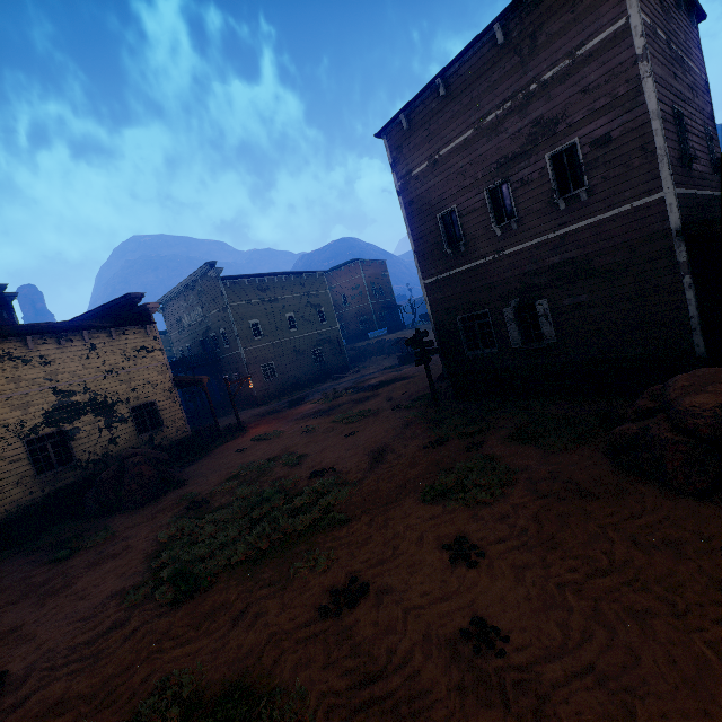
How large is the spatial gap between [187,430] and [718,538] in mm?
20084

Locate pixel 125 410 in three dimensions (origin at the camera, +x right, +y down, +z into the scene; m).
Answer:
(-10.76, 2.25, 16.52)

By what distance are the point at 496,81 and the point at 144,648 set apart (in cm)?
1548

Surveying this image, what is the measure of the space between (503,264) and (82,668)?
13556 mm

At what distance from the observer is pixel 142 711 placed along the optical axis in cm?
440

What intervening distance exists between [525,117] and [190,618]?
46.5ft

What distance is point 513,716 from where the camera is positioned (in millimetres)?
3279

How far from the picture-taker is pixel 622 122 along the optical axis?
8727 mm

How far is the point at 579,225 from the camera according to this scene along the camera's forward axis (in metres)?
9.97

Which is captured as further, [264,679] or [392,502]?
[392,502]

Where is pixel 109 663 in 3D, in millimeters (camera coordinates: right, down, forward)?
(-3783, 4566, 5441)

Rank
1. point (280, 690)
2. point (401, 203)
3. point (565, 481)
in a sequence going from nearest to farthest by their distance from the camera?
point (280, 690), point (565, 481), point (401, 203)

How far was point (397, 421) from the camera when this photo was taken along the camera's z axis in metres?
14.0

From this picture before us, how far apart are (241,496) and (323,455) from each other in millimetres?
3052

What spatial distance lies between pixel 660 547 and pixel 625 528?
1.69ft

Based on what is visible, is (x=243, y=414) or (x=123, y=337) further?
(x=243, y=414)

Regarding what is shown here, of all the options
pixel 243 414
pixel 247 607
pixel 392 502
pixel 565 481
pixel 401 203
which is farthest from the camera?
pixel 243 414

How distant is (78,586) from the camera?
326 inches

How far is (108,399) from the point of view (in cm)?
1595

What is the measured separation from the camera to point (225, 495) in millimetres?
11531

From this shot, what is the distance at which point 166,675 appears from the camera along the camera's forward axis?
16.2ft

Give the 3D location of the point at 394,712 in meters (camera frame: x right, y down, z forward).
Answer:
(0.33, 3.53, 3.62)

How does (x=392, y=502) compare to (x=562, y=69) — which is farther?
(x=562, y=69)
